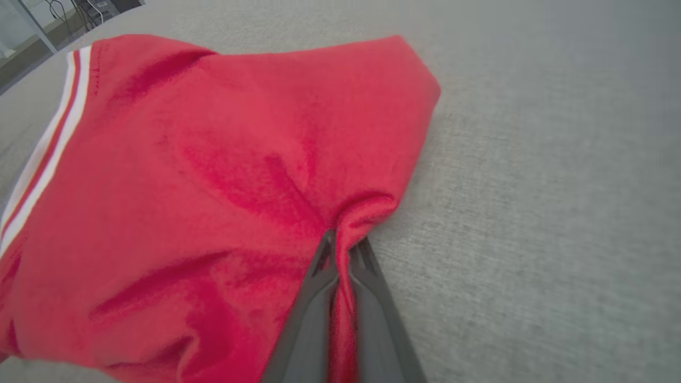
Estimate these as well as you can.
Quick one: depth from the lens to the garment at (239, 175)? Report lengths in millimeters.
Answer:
112 mm
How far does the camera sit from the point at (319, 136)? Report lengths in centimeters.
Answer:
10.6 cm
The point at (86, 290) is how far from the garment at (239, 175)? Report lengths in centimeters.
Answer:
7.8 cm
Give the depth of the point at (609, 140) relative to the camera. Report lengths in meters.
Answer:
0.103 m
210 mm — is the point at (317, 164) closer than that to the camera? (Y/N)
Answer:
Y
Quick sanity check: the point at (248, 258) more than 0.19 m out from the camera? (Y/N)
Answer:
N
